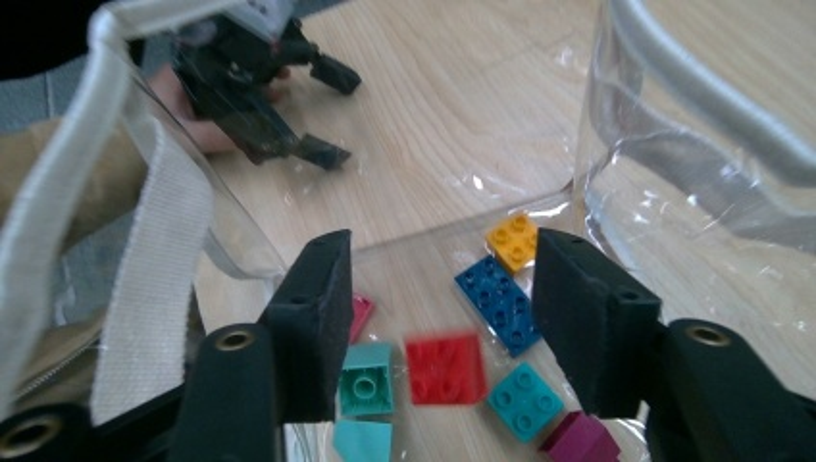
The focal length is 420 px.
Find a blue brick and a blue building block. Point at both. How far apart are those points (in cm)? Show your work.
Blue brick: pixel (366, 395), depth ≈ 24.3 cm
Blue building block: pixel (497, 297), depth ≈ 27.1 cm
Difference in the image plane ≈ 9.8 cm
Depth difference = 27.1 − 24.3 = 2.8 cm
Straight-line distance = √(difference in the image plane² + depth difference²) = √(9.8² + 2.8²) = 10.2 cm
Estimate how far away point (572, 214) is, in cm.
30.3
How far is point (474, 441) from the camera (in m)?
0.248
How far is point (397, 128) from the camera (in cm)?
35.4
